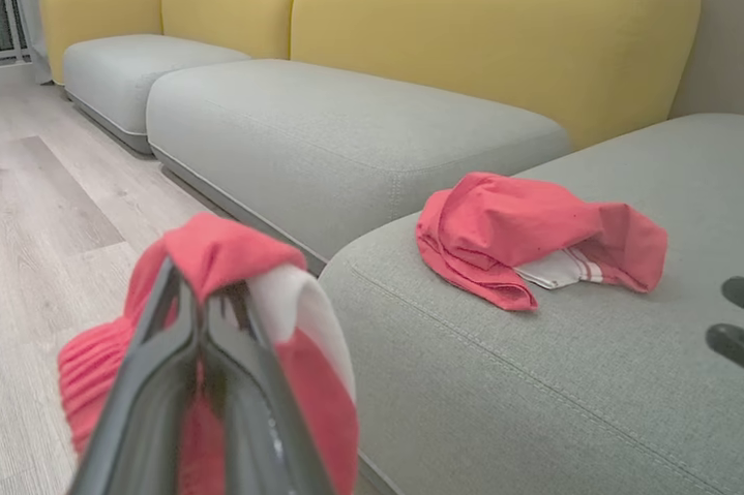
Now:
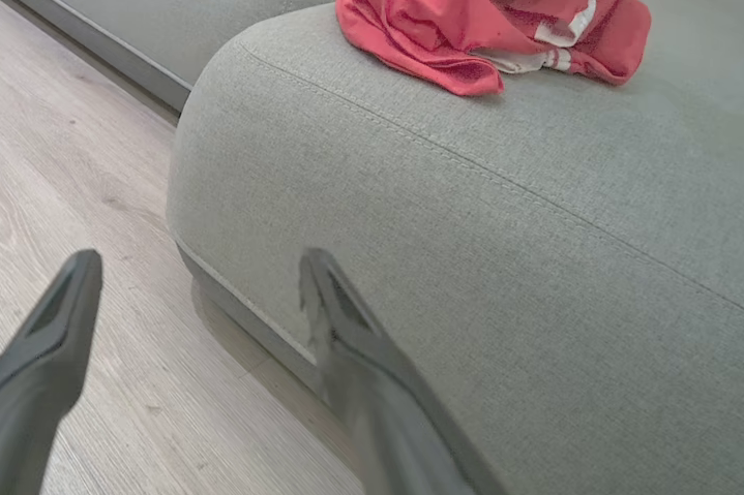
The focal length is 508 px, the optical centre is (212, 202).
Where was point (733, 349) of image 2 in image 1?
out of view
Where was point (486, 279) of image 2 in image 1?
[527, 456]
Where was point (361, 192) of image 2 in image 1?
[434, 382]
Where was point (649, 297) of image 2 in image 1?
[645, 478]
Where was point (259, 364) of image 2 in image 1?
out of view
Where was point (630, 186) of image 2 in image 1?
[638, 387]
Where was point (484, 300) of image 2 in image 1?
[528, 472]
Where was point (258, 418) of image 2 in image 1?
out of view
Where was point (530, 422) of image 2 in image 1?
out of view
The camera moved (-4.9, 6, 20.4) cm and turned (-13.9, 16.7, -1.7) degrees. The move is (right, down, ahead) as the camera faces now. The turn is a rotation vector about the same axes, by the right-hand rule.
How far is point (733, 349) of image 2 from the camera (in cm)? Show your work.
In image 1: out of view, so can't triangulate
Depth by eye ≈ 25.7 cm
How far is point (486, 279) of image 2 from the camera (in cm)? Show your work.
In image 1: (527, 456)
Lens distortion: too large to triangulate
Depth by eye ≈ 32.2 cm
